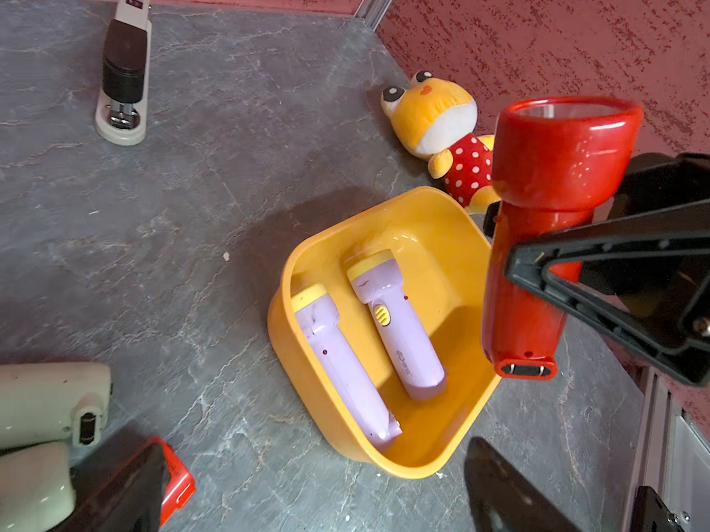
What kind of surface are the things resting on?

A grey, marble-patterned surface

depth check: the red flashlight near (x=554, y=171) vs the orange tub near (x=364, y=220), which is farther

the orange tub

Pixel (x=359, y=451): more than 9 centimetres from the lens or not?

yes

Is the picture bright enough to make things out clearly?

Yes, it is well lit and most things are easy to make out.

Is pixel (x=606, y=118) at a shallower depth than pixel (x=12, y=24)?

yes

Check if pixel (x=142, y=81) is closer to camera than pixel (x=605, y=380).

yes

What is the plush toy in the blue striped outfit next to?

Its outfit is red with white dots; it's next to the yellow tub.

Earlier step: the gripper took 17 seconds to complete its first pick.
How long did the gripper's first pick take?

17 seconds

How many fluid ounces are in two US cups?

Two US cups make 16 US fluid ounces.

